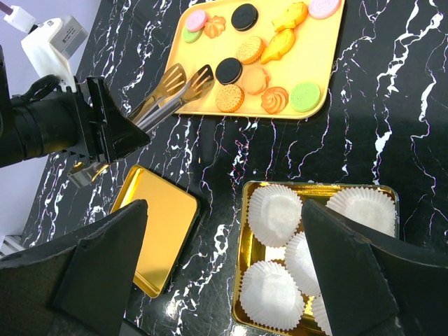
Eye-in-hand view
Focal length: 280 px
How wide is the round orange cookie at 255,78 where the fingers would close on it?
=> about 4.0cm
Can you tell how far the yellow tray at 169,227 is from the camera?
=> about 45.5cm
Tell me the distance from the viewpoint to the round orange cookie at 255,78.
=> about 41.8cm
